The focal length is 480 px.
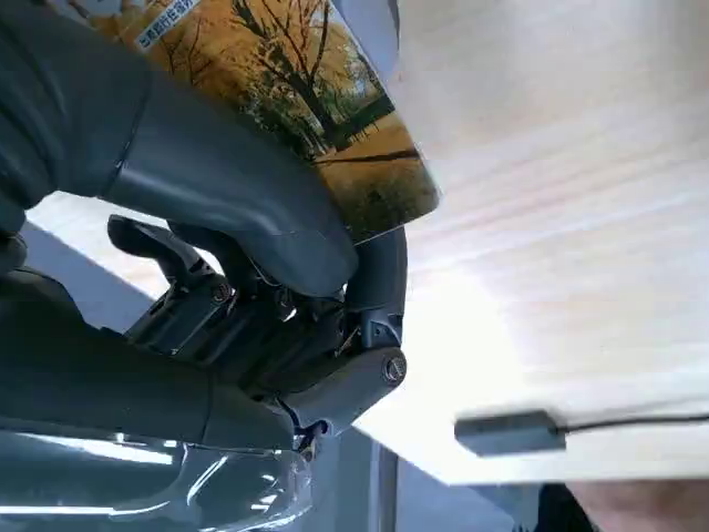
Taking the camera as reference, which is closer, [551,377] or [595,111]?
[595,111]

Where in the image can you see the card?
(335, 104)

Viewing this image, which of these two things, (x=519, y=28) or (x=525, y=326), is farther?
(x=525, y=326)

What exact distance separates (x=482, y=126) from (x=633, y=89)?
0.123 feet

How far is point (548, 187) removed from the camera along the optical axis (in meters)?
0.150

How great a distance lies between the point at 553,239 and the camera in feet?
0.568

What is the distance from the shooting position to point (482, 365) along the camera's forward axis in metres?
0.282

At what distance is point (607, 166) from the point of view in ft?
0.461

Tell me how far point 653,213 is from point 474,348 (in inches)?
5.01

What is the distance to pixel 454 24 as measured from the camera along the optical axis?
4.27 inches

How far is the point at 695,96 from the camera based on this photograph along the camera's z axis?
0.118 meters

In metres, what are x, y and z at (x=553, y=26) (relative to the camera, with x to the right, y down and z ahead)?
(0.045, -0.054, 0.107)

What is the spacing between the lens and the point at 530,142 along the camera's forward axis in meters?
0.135

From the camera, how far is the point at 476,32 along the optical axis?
11.0cm

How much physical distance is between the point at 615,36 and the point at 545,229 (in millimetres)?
73

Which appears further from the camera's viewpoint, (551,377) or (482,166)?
(551,377)

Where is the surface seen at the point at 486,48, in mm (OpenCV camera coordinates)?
(31, -51, 113)
